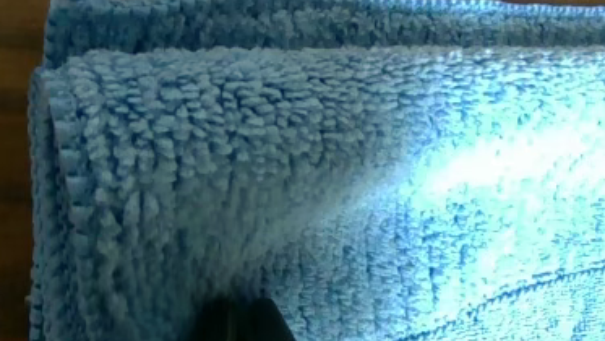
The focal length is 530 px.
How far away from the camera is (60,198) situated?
0.072 m

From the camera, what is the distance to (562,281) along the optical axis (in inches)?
5.60

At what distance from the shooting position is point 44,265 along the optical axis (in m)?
0.073

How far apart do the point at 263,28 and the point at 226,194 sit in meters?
0.033

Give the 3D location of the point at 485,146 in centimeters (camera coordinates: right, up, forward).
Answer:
(3.5, 0.5, 10.8)

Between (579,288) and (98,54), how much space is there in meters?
0.132

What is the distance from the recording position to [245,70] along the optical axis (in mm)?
84

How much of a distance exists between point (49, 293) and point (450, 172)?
0.245ft

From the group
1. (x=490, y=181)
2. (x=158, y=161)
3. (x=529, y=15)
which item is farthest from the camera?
(x=529, y=15)

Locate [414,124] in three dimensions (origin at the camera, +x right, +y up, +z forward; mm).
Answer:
(19, 8, 96)

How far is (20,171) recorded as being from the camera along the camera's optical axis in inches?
3.09

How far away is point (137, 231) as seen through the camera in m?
0.071

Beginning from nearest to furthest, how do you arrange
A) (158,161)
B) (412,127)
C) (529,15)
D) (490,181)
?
(158,161) → (412,127) → (490,181) → (529,15)

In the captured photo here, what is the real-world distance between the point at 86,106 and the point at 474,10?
9.2cm

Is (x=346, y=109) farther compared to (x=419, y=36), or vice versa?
(x=419, y=36)

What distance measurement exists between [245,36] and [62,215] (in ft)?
0.144

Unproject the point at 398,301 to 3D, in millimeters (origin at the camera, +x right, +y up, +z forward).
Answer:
(19, -26, 110)

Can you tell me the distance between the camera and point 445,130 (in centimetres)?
10.0

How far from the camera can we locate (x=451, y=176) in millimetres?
107

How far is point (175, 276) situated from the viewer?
78mm

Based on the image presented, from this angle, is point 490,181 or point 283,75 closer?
point 283,75

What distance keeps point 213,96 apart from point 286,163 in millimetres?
15
